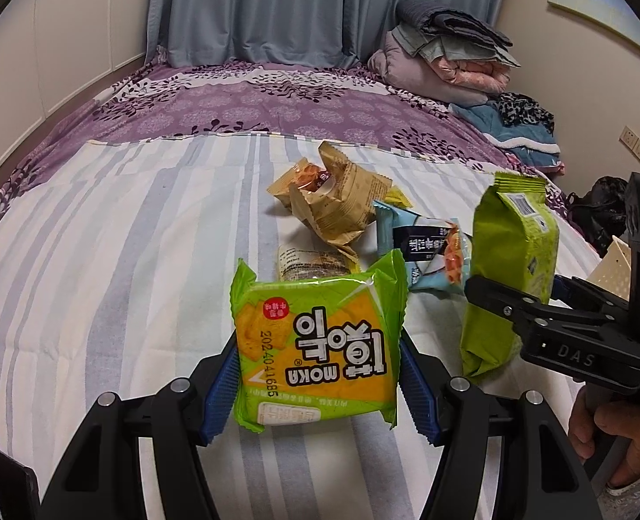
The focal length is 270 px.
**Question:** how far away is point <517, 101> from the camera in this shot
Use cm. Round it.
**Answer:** 87

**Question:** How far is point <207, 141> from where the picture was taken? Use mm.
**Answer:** 464

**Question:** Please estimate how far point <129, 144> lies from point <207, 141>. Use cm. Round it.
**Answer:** 20

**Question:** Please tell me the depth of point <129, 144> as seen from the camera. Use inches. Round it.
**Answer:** 17

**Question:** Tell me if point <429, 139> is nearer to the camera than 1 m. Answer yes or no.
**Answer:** yes

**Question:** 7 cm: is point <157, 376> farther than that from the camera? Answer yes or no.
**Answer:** yes

